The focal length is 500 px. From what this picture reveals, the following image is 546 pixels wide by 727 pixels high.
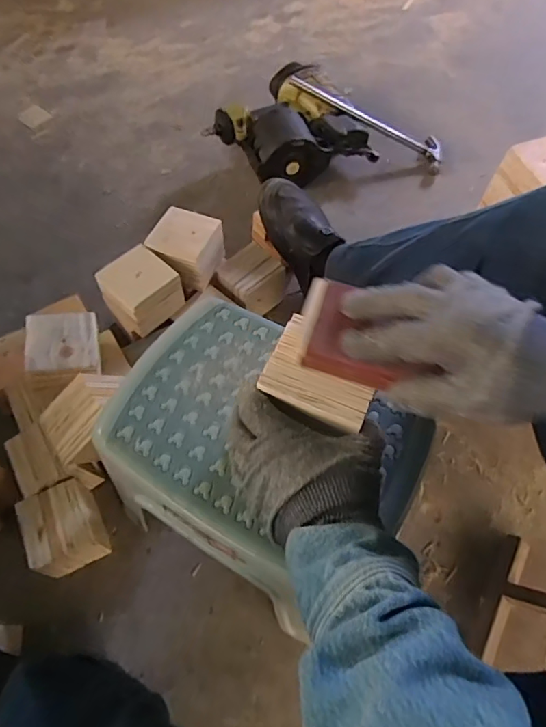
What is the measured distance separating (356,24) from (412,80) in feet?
1.019

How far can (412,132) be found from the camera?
1.203 meters

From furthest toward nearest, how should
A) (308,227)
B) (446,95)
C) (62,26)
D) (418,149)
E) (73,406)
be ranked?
(62,26) > (446,95) > (418,149) > (308,227) > (73,406)

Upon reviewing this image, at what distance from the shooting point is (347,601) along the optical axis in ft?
0.962

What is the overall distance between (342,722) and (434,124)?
1.277m

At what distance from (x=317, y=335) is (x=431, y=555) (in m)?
0.491

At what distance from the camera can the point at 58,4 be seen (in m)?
1.467

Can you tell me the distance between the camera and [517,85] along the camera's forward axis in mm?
1301

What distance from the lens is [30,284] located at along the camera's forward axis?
0.983 meters

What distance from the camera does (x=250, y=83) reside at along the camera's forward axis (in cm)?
131.6

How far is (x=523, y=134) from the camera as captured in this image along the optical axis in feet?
3.996

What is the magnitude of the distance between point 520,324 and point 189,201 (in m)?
0.883

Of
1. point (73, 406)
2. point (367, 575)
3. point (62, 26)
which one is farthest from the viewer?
point (62, 26)

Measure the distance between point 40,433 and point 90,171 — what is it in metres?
0.658

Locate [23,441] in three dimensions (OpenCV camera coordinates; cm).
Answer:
(-35.8, 11.2, 71.7)

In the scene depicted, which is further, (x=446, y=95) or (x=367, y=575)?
(x=446, y=95)

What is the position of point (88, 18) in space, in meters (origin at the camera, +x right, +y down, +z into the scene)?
(-0.522, -0.977, 1.415)

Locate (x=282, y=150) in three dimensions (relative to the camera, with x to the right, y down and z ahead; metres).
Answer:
(0.020, -0.420, 0.985)

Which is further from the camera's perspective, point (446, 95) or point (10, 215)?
point (446, 95)

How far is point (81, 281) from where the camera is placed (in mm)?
997

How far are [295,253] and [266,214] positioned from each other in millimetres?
85

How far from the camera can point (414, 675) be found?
0.248 m

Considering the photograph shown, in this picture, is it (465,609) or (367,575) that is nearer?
(367,575)
